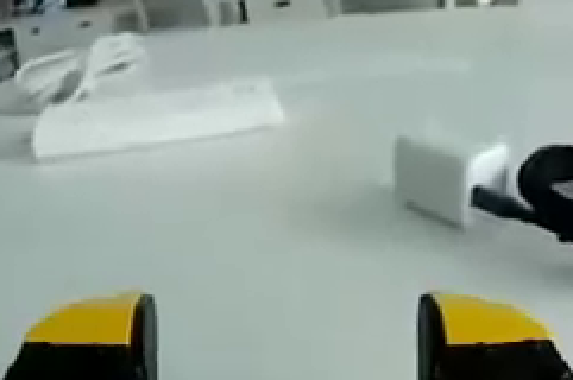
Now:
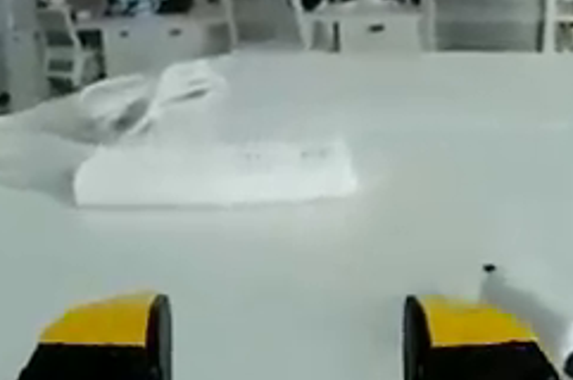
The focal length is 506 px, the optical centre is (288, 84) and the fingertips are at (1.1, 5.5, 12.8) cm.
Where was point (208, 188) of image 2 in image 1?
[153, 129]
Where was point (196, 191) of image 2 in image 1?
[143, 133]
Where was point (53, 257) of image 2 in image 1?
[13, 217]
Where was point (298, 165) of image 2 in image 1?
[231, 101]
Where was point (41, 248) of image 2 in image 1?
[0, 210]
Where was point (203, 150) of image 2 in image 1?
[144, 100]
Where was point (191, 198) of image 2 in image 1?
[139, 140]
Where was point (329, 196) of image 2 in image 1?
[261, 125]
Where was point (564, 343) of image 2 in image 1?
[466, 179]
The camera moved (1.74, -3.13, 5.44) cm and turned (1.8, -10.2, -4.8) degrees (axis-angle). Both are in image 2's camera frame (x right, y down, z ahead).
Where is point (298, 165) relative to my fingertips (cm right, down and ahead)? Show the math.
In image 1: (231, 101)
Lens distortion: small
Without the rotation = (231, 101) rotated by (-1.8, 10.2, 4.8) degrees = (319, 116)
Disparity in y = 116 - 165 = -49 px
Pixels from centre = 116 - 84 = 32 px
Depth = (focal length * move down - pixels from centre * move ahead) / disparity = (506 * (-3.13) - 32 * 5.44) / (-49) = (-1583.78 - 174.08) / (-49) = -1757.86 / (-49) = 35.9 cm
Right of the camera = (x - centre x) * depth / focal length = (298 - 288) * 35.9 / 506 = 0.7 cm
Down from the camera = (y - centre y) * depth / focal length = (165 - 84) * 35.9 / 506 = 5.7 cm
Offset = (right, down, depth) - fingertips = (0.7, 5.7, 35.9) - (1.1, 5.5, 12.8) = (-0.4, 0.2, 23.1) cm
Is that point where the fingertips would close? no
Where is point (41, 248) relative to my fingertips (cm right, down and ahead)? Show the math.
In image 1: (0, 210)
Lens distortion: too large to triangulate
Estimated depth ≈ 28.9 cm
Right of the camera ≈ -16.1 cm
Down from the camera ≈ 10.7 cm
Offset = (right, down, depth) - fingertips = (-16.1, 10.7, 28.9) - (1.1, 5.5, 12.8) = (-17.2, 5.2, 16.1) cm
Is that point where the fingertips would close? no
